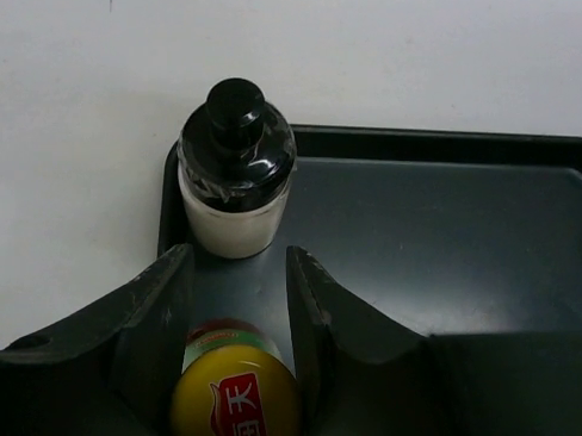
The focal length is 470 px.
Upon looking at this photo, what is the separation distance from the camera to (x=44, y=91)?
34.0 centimetres

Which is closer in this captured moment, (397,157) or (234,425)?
(234,425)

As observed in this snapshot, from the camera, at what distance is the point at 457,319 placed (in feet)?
1.069

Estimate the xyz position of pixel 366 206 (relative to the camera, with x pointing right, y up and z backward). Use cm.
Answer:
(5.5, 0.8, -34.5)

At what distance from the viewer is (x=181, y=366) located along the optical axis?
0.412 ft

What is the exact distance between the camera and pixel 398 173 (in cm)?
35.7

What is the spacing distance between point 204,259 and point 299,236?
6.8 cm

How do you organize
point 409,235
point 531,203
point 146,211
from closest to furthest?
point 146,211, point 409,235, point 531,203

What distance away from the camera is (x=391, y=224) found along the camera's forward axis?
13.49 inches

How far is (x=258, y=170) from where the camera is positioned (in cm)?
22.0

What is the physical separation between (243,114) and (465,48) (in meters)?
0.294

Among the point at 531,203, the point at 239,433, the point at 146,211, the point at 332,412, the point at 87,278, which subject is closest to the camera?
the point at 332,412

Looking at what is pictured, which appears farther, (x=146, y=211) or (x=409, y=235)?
(x=409, y=235)

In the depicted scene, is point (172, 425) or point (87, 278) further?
point (87, 278)

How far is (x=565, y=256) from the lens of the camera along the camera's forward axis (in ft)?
1.159

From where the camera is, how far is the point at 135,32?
36.9cm

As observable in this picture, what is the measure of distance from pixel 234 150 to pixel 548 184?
0.275 meters

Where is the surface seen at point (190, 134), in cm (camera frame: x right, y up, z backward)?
(-4.9, 4.1, -22.3)

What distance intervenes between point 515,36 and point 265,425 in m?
0.433

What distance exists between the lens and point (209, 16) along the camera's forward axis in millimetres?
384

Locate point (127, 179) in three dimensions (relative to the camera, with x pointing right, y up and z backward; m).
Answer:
(-0.118, 0.028, -0.326)

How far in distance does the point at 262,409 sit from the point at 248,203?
140 millimetres

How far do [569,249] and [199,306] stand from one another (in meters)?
0.271
